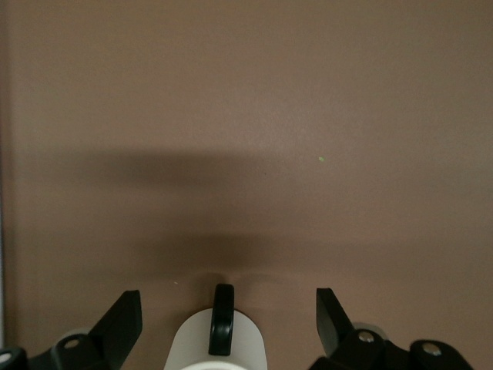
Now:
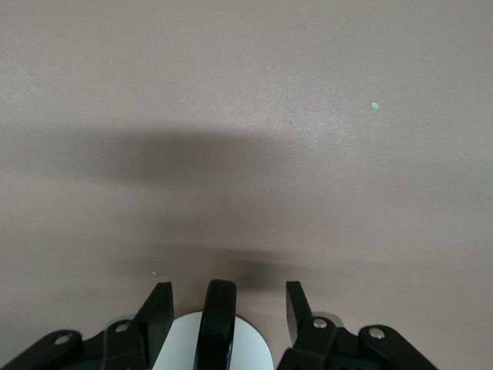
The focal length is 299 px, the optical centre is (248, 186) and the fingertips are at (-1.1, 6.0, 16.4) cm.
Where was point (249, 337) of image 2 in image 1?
[245, 325]
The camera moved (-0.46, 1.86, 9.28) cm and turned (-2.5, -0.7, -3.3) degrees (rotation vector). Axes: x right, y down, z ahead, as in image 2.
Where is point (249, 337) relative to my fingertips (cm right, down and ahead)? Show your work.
In image 1: (245, 325)
Lens distortion: small
Without the rotation = (245, 325) rotated by (2.5, 0.7, 3.3) degrees = (241, 309)
Parallax in y = 309 − 337 = -28 px
Pixels from centre = 309 − 186 = 123 px
Depth = (focal length × move down − pixels from centre × move ahead) / parallax = (299 × 1.86 − 123 × 9.28) / (-28) = (556.14 − 1141.44) / (-28) = -585.3 / (-28) = 20.9 cm
Right of the camera = (x − centre x) × depth / focal length = (249 − 248) × 20.9 / 299 = 0.1 cm
Down from the camera = (y − centre y) × depth / focal length = (337 − 186) × 20.9 / 299 = 10.6 cm
From the fingertips = (right, down, depth) − fingertips = (0.1, 10.6, 20.9) − (-1.1, 6.0, 16.4) = (1.2, 4.6, 4.5) cm
Between the fingers? no
